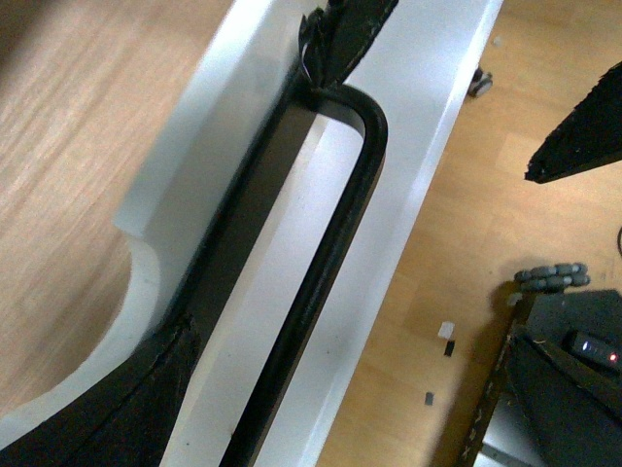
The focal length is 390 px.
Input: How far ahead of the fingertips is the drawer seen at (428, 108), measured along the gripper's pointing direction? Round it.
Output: 22 centimeters.
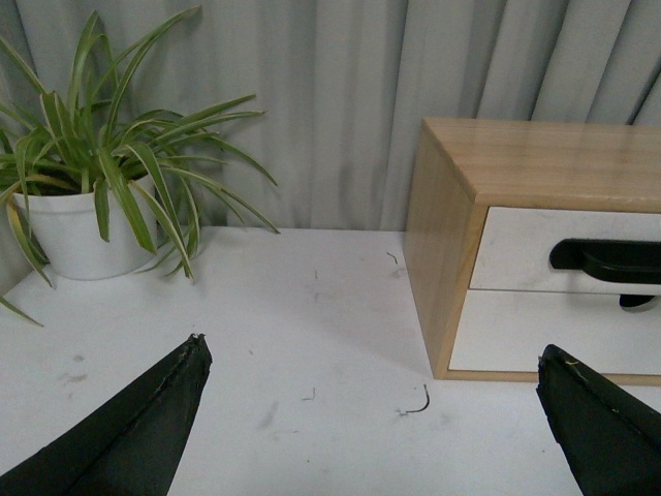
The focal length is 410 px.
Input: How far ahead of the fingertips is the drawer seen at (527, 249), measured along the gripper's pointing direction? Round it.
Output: 22 centimeters.
